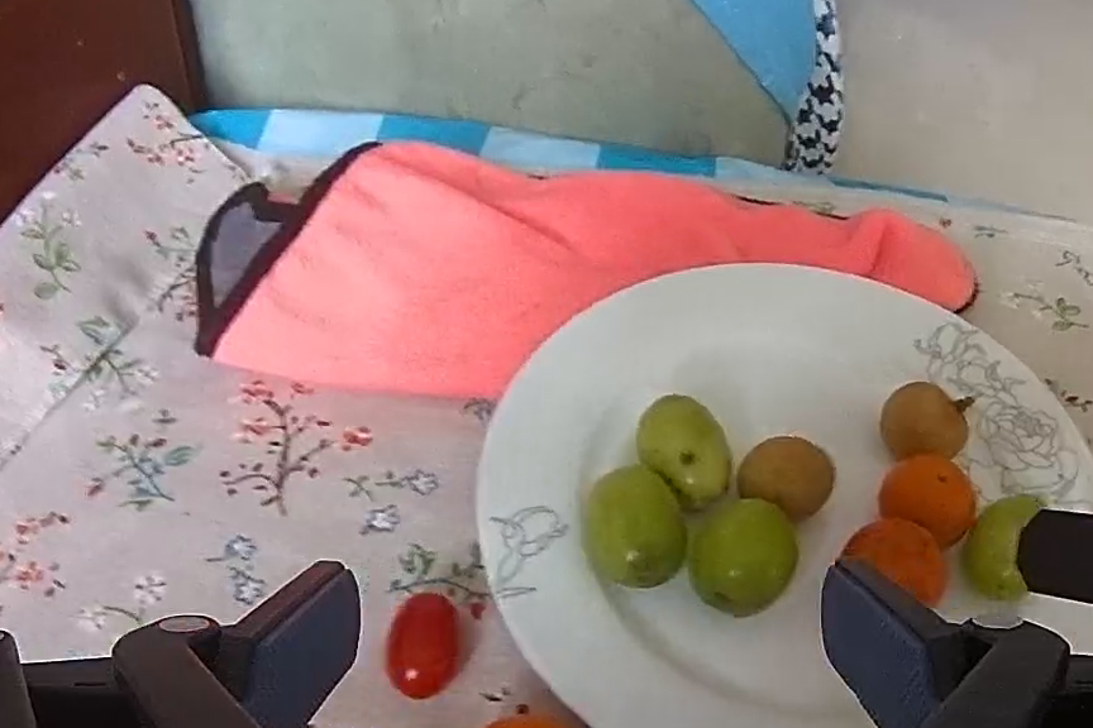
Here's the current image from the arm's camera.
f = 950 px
To grasp the green fruit at (x=630, y=511), the gripper must open about 2.8cm.
Of the pink towel at (x=434, y=266) and the white plate at (x=729, y=704), the one in front from the camera's view is the white plate.
